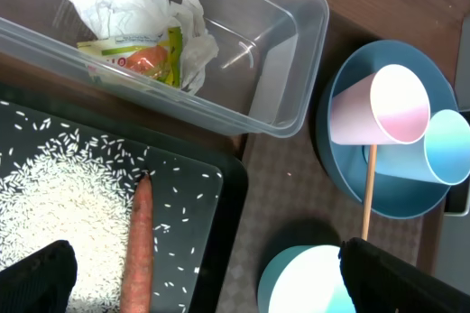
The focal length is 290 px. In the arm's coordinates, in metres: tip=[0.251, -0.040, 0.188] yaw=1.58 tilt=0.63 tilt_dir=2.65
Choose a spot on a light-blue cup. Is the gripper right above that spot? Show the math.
Light-blue cup: at (437, 158)
Where the gripper would land: (138, 204)
Gap right in the image ≈ 0.315 m
Gap up in the image ≈ 0.048 m
Image right, in the arm's axes = (cos(yaw), sin(yaw)) = (cos(1.58), sin(1.58)) = (-0.009, 1.000)
Image up, in the arm's axes = (-sin(yaw), cos(yaw)) = (-1.000, -0.009)
Move = gap right × image right + gap up × image up = 0.315 × (-0.009, 1.000) + 0.048 × (-1.000, -0.009) = (-0.051, 0.315) m
Target = tip + move = (0.251, -0.040) + (-0.051, 0.315) = (0.200, 0.275) m
Length of the move = √((-0.051)² + 0.315²) = 0.319 m
Lined up (within 0.02 m)? 0.319 ≥ 0.02, so no
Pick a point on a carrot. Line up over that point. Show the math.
Carrot: at (136, 285)
Where the gripper would land: (138, 204)
Gap right in the image ≈ -0.002 m
Gap up in the image ≈ -0.068 m
Image right, in the arm's axes = (cos(yaw), sin(yaw)) = (cos(1.58), sin(1.58)) = (-0.009, 1.000)
Image up, in the arm's axes = (-sin(yaw), cos(yaw)) = (-1.000, -0.009)
Move = gap right × image right + gap up × image up = -0.002 × (-0.009, 1.000) + (-0.068) × (-1.000, -0.009) = (0.068, -0.001) m
Target = tip + move = (0.251, -0.040) + (0.068, -0.001) = (0.319, -0.041) m
Length of the move = √(0.068² + (-0.001)²) = 0.068 m
Already lined up (within 0.02 m)? 0.068 ≥ 0.02, so no
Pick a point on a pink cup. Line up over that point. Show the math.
Pink cup: at (367, 106)
Where the gripper would land: (138, 204)
Gap right in the image ≈ 0.197 m
Gap up in the image ≈ 0.091 m
Image right, in the arm's axes = (cos(yaw), sin(yaw)) = (cos(1.58), sin(1.58)) = (-0.009, 1.000)
Image up, in the arm's axes = (-sin(yaw), cos(yaw)) = (-1.000, -0.009)
Move = gap right × image right + gap up × image up = 0.197 × (-0.009, 1.000) + 0.091 × (-1.000, -0.009) = (-0.093, 0.196) m
Target = tip + move = (0.251, -0.040) + (-0.093, 0.196) = (0.158, 0.156) m
Length of the move = √((-0.093)² + 0.196²) = 0.217 m
Already lined up (within 0.02 m)? 0.217 ≥ 0.02, so no
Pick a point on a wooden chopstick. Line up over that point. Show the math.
Wooden chopstick: at (373, 146)
Where the gripper would land: (138, 204)
Gap right in the image ≈ 0.223 m
Gap up in the image ≈ 0.057 m
Image right, in the arm's axes = (cos(yaw), sin(yaw)) = (cos(1.58), sin(1.58)) = (-0.009, 1.000)
Image up, in the arm's axes = (-sin(yaw), cos(yaw)) = (-1.000, -0.009)
Move = gap right × image right + gap up × image up = 0.223 × (-0.009, 1.000) + 0.057 × (-1.000, -0.009) = (-0.059, 0.222) m
Target = tip + move = (0.251, -0.040) + (-0.059, 0.222) = (0.192, 0.182) m
Length of the move = √((-0.059)² + 0.222²) = 0.230 m
Already lined up (within 0.02 m)? 0.230 ≥ 0.02, so no
